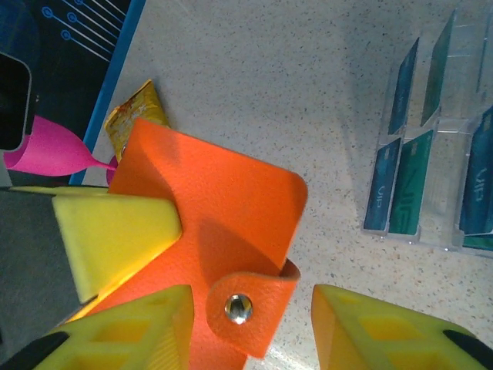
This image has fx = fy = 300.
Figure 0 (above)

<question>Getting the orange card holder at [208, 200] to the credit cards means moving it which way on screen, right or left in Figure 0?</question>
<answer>right</answer>
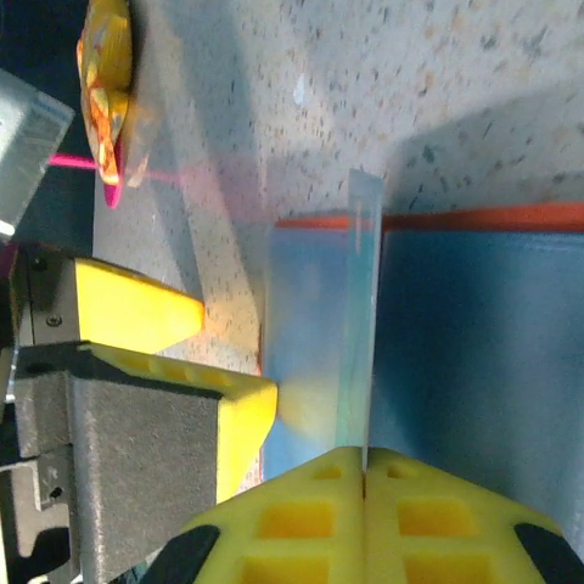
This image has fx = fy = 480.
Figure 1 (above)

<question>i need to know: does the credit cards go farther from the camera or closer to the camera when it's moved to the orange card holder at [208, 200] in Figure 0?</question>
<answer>closer</answer>
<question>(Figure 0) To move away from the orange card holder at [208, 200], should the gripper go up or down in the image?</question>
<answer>down</answer>
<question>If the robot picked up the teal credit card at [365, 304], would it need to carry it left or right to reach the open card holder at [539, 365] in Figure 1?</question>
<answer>right</answer>
